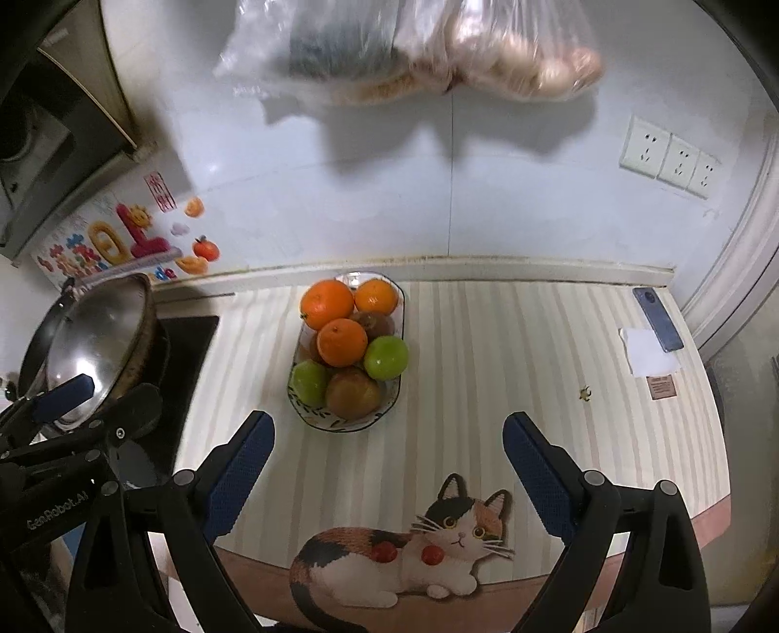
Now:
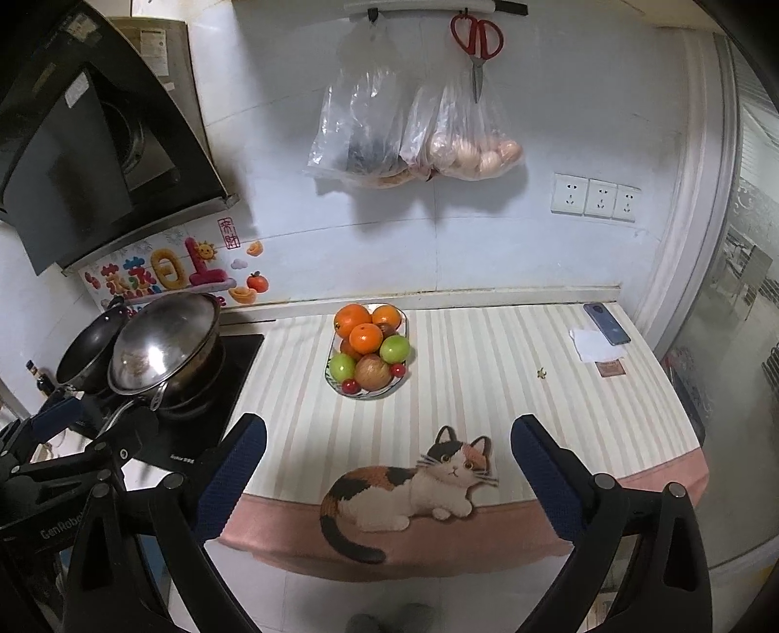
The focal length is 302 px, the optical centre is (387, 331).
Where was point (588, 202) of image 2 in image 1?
[666, 164]
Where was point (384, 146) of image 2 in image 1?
[362, 30]
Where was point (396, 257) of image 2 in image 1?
[390, 210]
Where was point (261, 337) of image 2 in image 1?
[215, 320]
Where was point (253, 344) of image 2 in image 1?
[205, 331]
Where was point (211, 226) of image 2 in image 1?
[138, 186]
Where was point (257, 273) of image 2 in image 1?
[203, 238]
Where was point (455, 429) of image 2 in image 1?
[466, 477]
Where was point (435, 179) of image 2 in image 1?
[456, 94]
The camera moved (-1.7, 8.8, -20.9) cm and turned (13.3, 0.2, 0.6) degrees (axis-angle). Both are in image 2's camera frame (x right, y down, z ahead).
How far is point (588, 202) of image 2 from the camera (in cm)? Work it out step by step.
Same point in image 1: (666, 164)
Lens distortion: too large to triangulate
Estimated depth ≈ 52.4 cm
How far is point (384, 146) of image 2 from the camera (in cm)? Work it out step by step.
Same point in image 1: (362, 30)
Lens distortion: too large to triangulate
Estimated depth ≈ 40.2 cm
